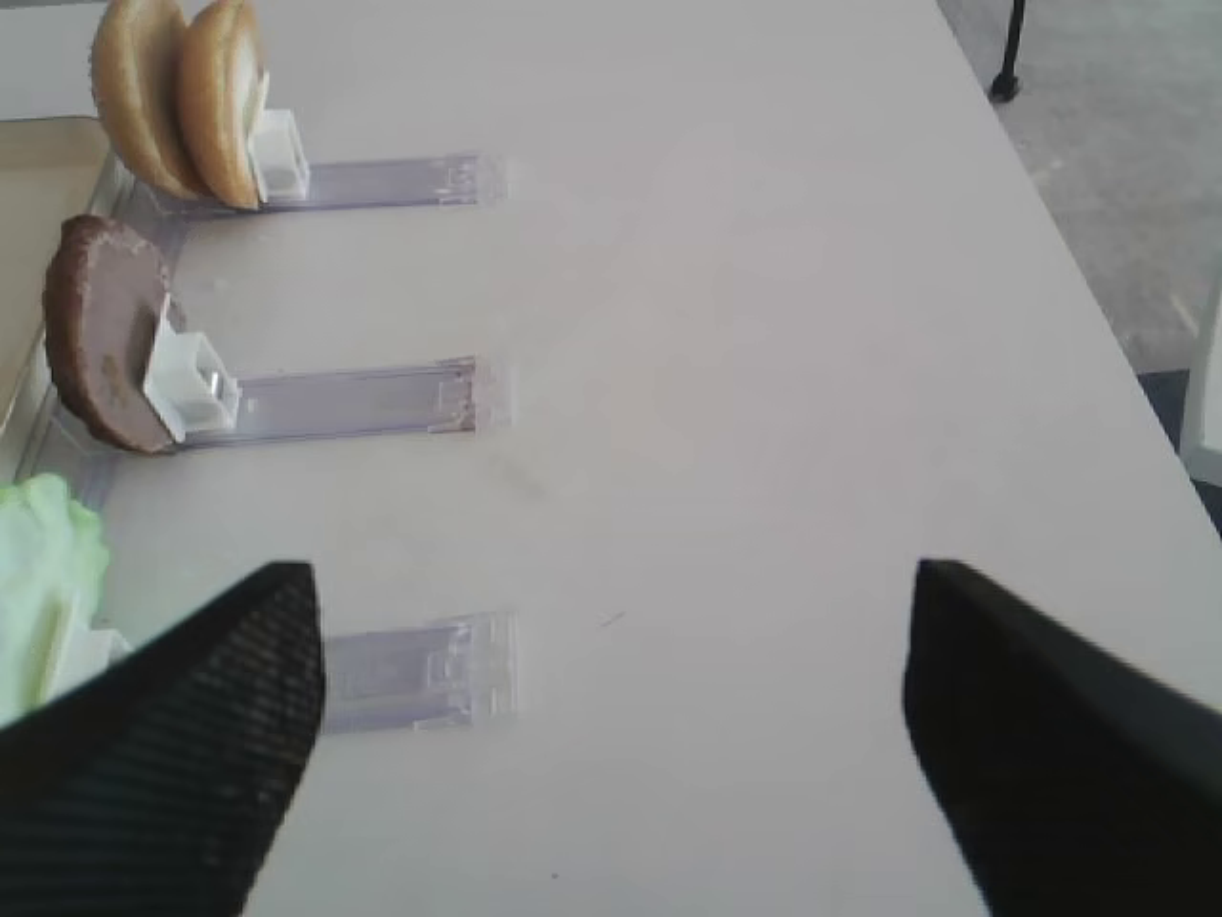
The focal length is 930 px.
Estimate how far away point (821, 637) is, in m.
0.315
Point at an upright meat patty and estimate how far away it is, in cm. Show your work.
Pixel: (105, 329)
Edge pixels: (102, 216), (110, 443)
Span in the image = sqrt((110 - 102)^2 + (443 - 216)^2) = 227 px
Real span: about 7.7 cm
Depth = focal length * real span / span in the image = 930 * 7.7 / 227 = 31.5 cm
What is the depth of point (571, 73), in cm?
51.8
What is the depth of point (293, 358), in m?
0.386
